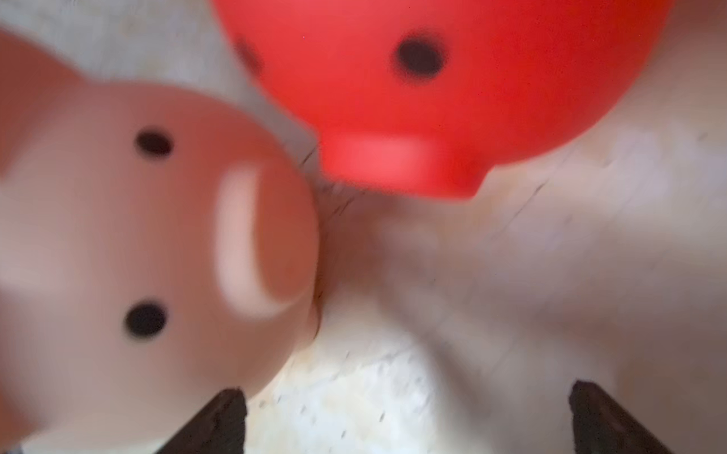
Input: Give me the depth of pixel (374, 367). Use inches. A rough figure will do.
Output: I'd estimate 6 in.
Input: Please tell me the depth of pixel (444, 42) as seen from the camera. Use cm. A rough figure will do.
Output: Around 6 cm.
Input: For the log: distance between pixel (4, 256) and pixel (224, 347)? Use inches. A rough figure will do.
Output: Somewhere around 2 in.
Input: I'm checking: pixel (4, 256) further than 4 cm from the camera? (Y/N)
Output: Y.
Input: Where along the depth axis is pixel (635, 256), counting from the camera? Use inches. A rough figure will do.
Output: I'd estimate 4 in.
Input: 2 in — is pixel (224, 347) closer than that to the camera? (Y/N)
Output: N.
